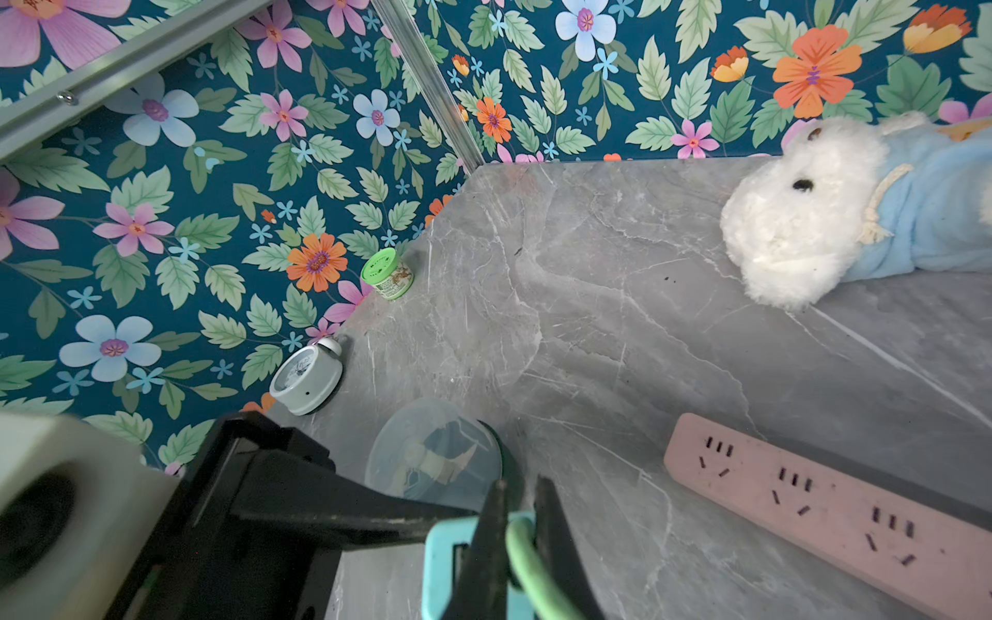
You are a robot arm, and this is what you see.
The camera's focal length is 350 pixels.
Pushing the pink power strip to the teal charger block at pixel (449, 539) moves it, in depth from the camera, closer
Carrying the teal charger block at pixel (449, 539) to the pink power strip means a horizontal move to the right in the frame.
